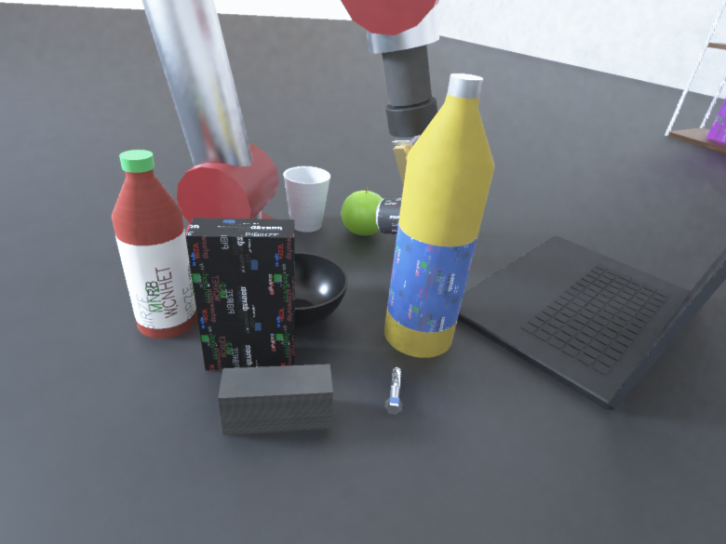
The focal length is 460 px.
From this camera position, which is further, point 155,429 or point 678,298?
point 678,298

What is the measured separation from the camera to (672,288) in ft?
2.33

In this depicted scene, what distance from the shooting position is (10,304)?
0.57 metres

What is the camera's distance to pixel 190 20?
0.54 meters

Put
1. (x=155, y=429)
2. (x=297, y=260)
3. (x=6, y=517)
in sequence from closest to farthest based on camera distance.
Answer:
(x=6, y=517)
(x=155, y=429)
(x=297, y=260)

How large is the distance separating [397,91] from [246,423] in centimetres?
40.4

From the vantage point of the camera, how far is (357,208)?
2.468 ft

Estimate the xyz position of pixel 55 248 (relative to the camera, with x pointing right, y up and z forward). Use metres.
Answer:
(-0.463, 0.035, 0.687)

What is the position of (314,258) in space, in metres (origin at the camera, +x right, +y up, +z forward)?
(-0.068, 0.019, 0.627)

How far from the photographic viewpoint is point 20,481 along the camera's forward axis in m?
0.39

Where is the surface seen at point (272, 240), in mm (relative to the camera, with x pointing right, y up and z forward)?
(-85, 30, 426)

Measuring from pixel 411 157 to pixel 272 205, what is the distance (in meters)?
0.48

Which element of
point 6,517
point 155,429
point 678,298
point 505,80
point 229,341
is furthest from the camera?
point 505,80

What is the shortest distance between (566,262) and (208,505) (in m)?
0.63

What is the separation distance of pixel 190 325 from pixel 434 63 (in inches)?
99.77

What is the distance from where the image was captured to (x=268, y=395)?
0.42 meters

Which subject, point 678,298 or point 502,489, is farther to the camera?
point 678,298

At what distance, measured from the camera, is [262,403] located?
421 mm

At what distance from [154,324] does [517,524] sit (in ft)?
1.41

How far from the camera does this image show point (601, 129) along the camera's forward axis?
1613 mm

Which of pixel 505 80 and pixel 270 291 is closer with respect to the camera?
pixel 270 291

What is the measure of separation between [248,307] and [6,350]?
0.942ft

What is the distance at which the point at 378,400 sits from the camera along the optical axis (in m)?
0.49
